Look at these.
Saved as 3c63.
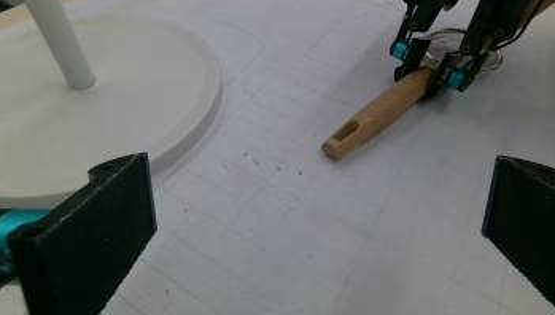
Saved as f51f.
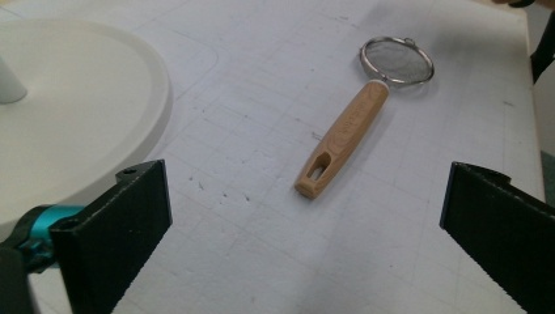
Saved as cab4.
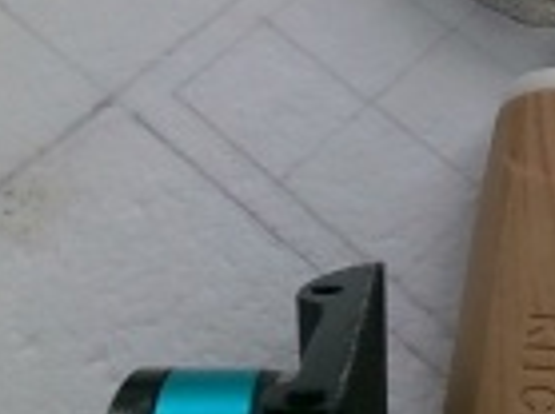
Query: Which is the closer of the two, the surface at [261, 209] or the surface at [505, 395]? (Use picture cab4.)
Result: the surface at [505, 395]
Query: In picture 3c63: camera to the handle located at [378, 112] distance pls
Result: ~0.245 metres
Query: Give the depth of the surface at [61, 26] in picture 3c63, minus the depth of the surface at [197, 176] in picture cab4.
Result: 0.091 metres
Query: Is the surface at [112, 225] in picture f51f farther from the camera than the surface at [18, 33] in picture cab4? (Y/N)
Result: N
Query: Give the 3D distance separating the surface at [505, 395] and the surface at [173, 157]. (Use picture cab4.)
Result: ~0.065 metres
